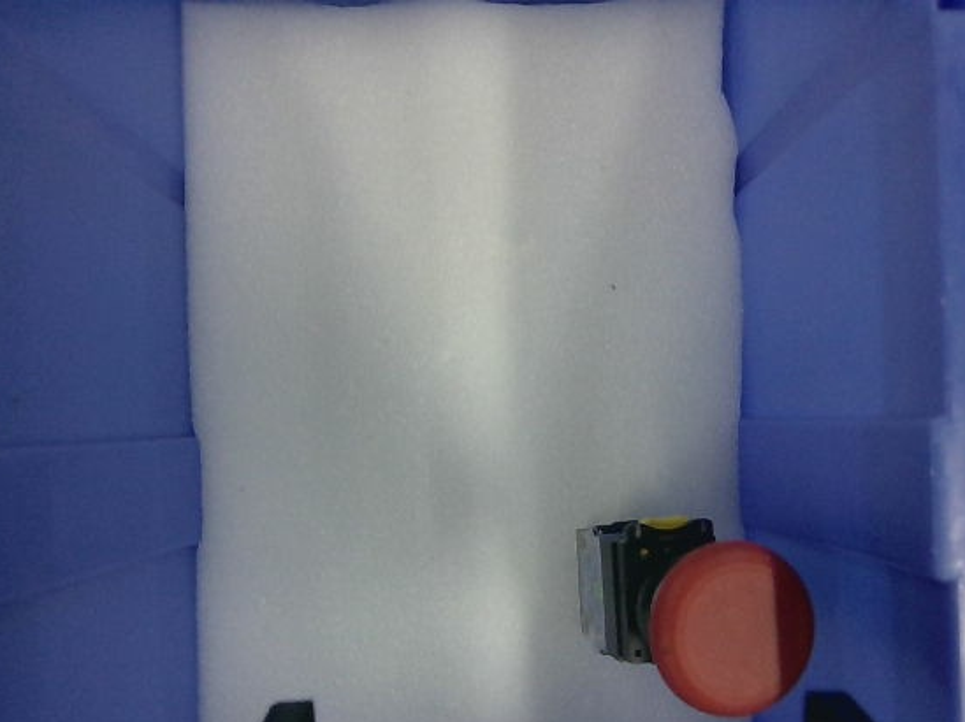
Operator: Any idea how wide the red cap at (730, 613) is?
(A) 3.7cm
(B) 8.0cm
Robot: A
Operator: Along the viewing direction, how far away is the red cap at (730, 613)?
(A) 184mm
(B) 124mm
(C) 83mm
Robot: A
